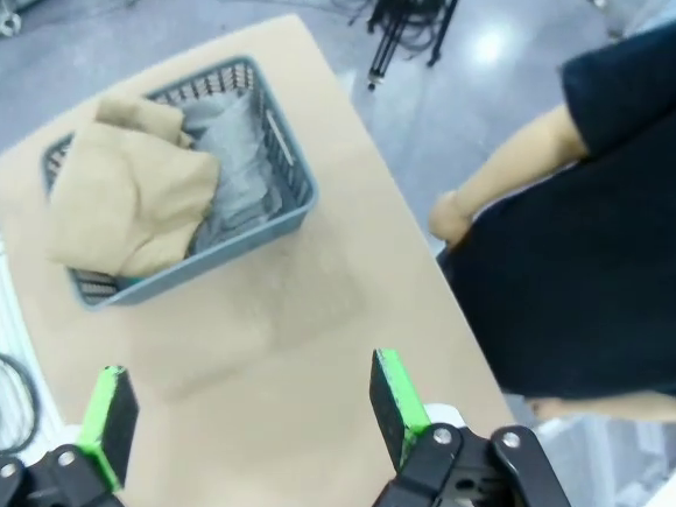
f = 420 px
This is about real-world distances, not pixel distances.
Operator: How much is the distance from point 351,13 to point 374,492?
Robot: The distance is about 167.2 centimeters.
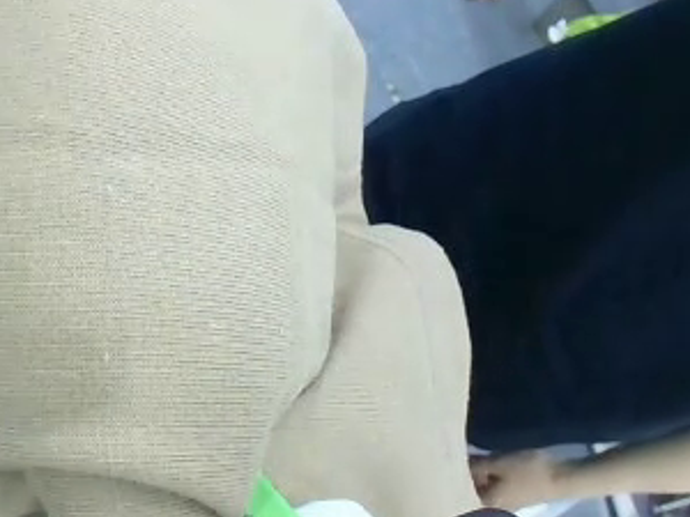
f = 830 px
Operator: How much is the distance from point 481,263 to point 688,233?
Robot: The distance is about 16.6 centimeters.
